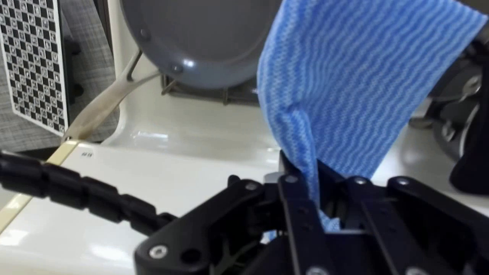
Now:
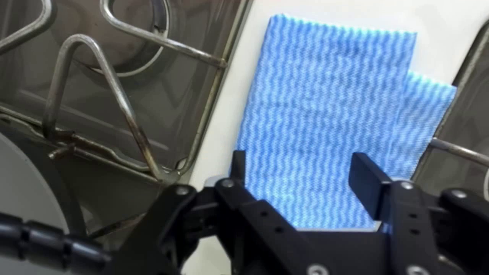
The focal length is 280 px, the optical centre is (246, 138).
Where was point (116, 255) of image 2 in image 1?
on the gripper
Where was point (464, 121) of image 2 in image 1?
out of view
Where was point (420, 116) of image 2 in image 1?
out of view
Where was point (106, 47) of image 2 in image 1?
out of view
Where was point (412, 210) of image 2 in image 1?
on the gripper
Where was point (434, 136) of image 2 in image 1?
out of view
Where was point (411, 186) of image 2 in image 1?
on the gripper
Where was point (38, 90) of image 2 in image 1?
out of view
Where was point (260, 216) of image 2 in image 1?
on the gripper
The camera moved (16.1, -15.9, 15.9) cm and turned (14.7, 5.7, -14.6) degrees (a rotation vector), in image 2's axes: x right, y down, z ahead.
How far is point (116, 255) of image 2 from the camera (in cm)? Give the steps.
Match in image 1: it moves with the camera, so can't triangulate
Estimated depth: about 8.2 cm
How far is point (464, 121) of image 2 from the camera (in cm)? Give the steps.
Match in image 1: out of view, so can't triangulate
Estimated depth: about 23.2 cm
